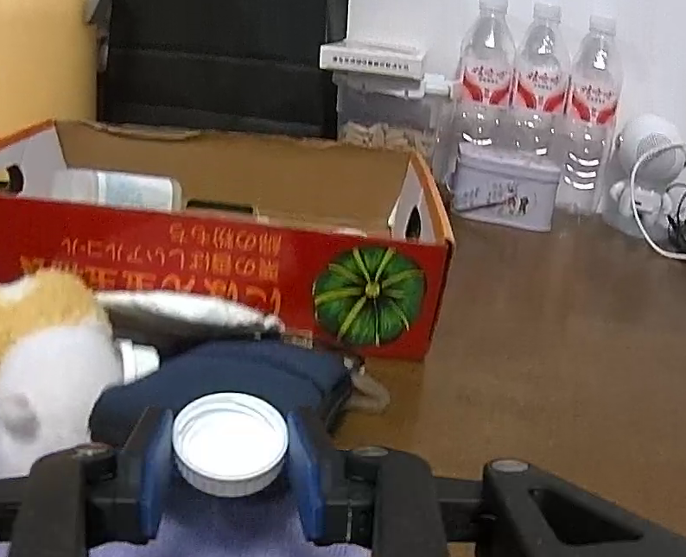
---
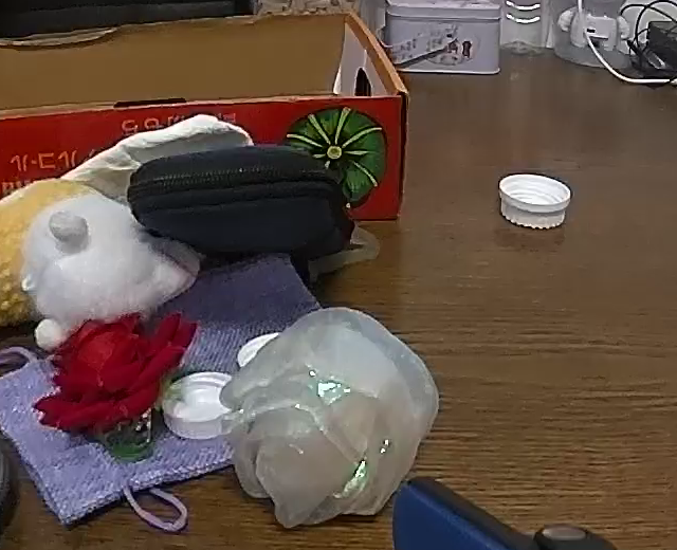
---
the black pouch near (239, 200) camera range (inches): 10
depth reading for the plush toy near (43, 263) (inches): 10
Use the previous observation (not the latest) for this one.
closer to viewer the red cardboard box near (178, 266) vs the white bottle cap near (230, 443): white bottle cap
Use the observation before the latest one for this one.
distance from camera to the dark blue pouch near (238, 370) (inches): 9
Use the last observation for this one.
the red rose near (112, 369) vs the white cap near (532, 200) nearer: red rose
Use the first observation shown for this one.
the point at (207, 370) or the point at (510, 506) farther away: point at (207, 370)
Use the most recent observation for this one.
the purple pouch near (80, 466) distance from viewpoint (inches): 10
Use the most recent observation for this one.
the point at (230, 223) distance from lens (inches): 11
